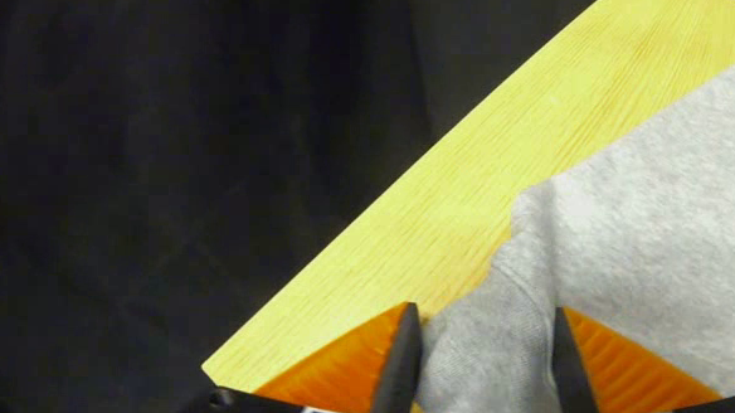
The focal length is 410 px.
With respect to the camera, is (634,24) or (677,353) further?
(634,24)

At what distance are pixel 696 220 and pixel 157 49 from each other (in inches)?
17.10

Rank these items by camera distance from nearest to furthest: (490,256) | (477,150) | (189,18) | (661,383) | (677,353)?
(661,383) → (677,353) → (490,256) → (477,150) → (189,18)

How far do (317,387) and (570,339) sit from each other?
76 millimetres

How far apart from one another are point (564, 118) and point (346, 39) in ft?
1.291

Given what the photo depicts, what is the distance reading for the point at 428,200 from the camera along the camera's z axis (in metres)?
0.198

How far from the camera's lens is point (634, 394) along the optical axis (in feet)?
0.236

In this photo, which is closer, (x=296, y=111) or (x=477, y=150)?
(x=477, y=150)

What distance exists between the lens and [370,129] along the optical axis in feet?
2.088

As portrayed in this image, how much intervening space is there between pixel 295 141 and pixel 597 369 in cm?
48.7

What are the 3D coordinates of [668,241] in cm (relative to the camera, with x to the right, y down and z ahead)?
(12.1, 2.1, 13.2)

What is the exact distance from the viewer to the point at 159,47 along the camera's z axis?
1.061 feet

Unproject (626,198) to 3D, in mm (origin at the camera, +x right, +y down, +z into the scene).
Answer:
(113, -1, 151)

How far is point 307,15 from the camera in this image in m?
0.438

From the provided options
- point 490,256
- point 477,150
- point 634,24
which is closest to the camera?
point 490,256

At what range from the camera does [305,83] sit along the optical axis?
49.4cm

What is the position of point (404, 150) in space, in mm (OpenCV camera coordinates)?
(67, -116, 728)

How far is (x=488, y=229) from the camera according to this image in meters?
0.177

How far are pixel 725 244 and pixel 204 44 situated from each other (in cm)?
45.0

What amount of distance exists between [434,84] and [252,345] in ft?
2.137

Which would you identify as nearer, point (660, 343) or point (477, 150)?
point (660, 343)

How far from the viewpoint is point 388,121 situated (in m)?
0.663

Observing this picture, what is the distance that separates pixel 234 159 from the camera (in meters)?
0.463
